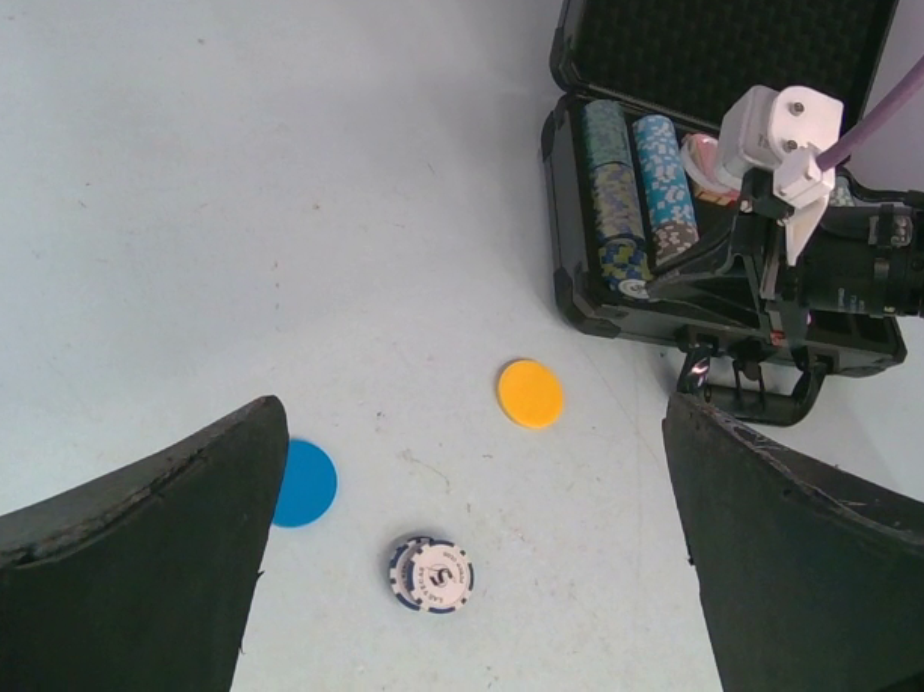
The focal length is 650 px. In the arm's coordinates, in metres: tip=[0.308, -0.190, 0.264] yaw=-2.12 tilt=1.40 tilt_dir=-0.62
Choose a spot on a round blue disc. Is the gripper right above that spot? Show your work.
Round blue disc: at (306, 495)
Spot straight below the gripper: (308, 572)
Gap right in the image ~ -0.007 m
Gap up in the image ~ 0.042 m
Image right, in the arm's axes = (cos(yaw), sin(yaw)) = (cos(-2.12), sin(-2.12)) = (-0.522, -0.853)
Image up, in the arm's axes = (-sin(yaw), cos(yaw)) = (0.853, -0.522)
Move = gap right * image right + gap up * image up = -0.007 * (-0.522, -0.853) + 0.042 * (0.853, -0.522) = (0.039, -0.016) m
Goal = tip + move = (0.308, -0.190) + (0.039, -0.016) = (0.347, -0.206) m
Distance to move = sqrt(0.039**2 + (-0.016)**2) = 0.042 m
Lined up (within 0.02 m)? 0.042 >= 0.02, so no
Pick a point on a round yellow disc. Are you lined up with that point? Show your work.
Round yellow disc: at (528, 389)
Spot straight below the gripper: (308, 572)
Gap right in the image ~ 0.137 m
Gap up in the image ~ 0.131 m
Image right, in the arm's axes = (cos(yaw), sin(yaw)) = (cos(-2.12), sin(-2.12)) = (-0.522, -0.853)
Image up, in the arm's axes = (-sin(yaw), cos(yaw)) = (0.853, -0.522)
Move = gap right * image right + gap up * image up = 0.137 * (-0.522, -0.853) + 0.131 * (0.853, -0.522) = (0.040, -0.185) m
Goal = tip + move = (0.308, -0.190) + (0.040, -0.185) = (0.348, -0.375) m
Distance to move = sqrt(0.040**2 + (-0.185)**2) = 0.189 m
Lined up (within 0.02 m)? 0.189 >= 0.02, so no
